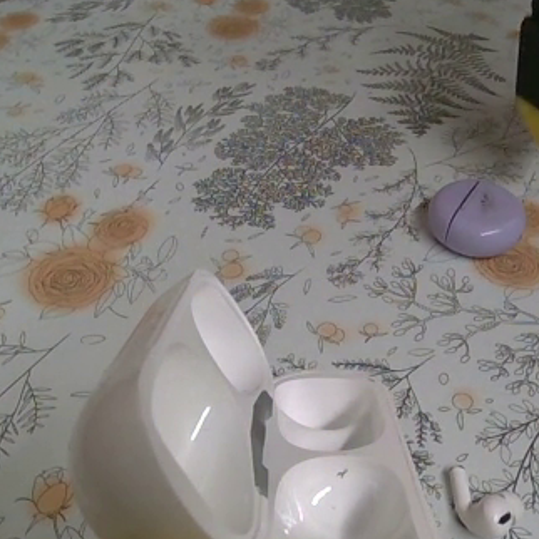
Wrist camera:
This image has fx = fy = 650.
### In a camera frame with z pointing forward, is the z-offset from the hinged lid to the round purple disc positive or negative?
positive

### Which side of the hinged lid needs a block so the white earbud near (494, 514) can't slide sideways into it, left or right, from the camera's view?
right

### If the image were rotated 180 degrees, which side of the hinged lid would the round purple disc be on, right or left?
left

### Suppose the round purple disc gets bumped leftward in the photo. Does that move it toward the centre?
yes

### A scanner reads this picture one horizontal line at a time, beginning with the bottom line. Which of the round purple disc or the hinged lid does it reach first?
the hinged lid

